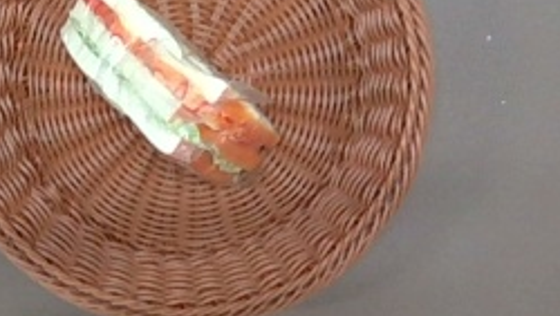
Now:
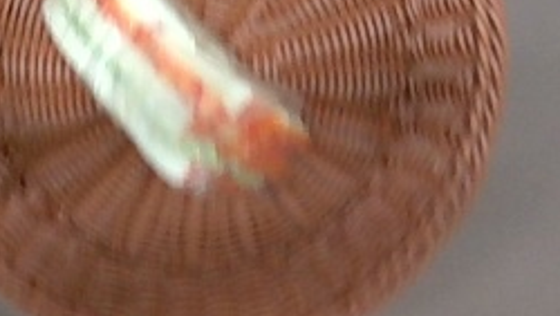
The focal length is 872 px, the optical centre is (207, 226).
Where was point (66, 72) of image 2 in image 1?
[78, 87]
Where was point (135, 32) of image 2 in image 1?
[136, 44]
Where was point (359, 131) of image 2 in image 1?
[319, 132]
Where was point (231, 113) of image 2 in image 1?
[210, 103]
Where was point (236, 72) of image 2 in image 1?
[214, 73]
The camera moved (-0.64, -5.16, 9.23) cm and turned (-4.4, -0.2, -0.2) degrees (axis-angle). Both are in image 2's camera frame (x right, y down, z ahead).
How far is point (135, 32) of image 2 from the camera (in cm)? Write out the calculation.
Match in image 1: (136, 44)
Lens distortion: small
With the camera's turn undone = (136, 44) rotated by (4.4, 0.2, 0.2) degrees = (138, -27)
Parallax in y = -27 - 32 = -59 px
Pixels from centre = -27 - 226 = -253 px
Depth = (focal length * move down - pixels from centre * move ahead) / parallax = (872 * (-5.16) - (-253) * 9.23) / (-59) = (-4499.52 - (-2335.19)) / (-59) = -2164.33 / (-59) = 36.7 cm
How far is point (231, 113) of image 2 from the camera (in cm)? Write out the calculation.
Match in image 1: (210, 103)
Lens distortion: small
With the camera's turn undone = (210, 103) rotated by (4.4, 0.2, 0.2) degrees = (214, 34)
Parallax in y = 34 - 113 = -79 px
Pixels from centre = 34 - 226 = -192 px
Depth = (focal length * move down - pixels from centre * move ahead) / parallax = (872 * (-5.16) - (-192) * 9.23) / (-79) = (-4499.52 - (-1772.16)) / (-79) = -2727.36 / (-79) = 34.5 cm
